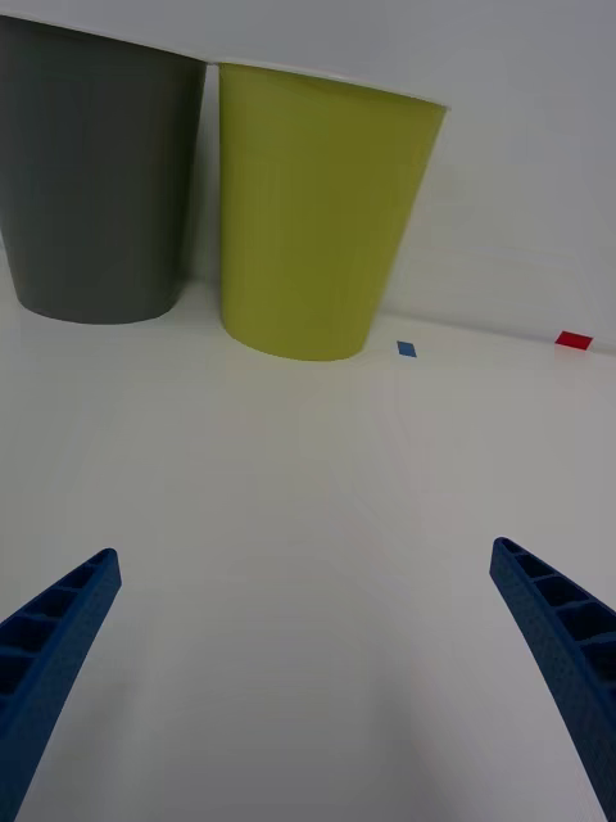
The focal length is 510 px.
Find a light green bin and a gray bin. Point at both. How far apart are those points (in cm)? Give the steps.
Light green bin: at (322, 212), depth ≈ 41.0 cm
Gray bin: at (96, 180), depth ≈ 40.4 cm
Gap in the image plane ≈ 18.5 cm
Depth gap = 41.0 - 40.4 = 0.6 cm
Straight-line distance = √(gap in the image plane² + depth gap²) = √(18.5² + 0.6²) = 18.5 cm
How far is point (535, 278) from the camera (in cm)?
62.8
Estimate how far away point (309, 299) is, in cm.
45.6
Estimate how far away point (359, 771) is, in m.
0.191
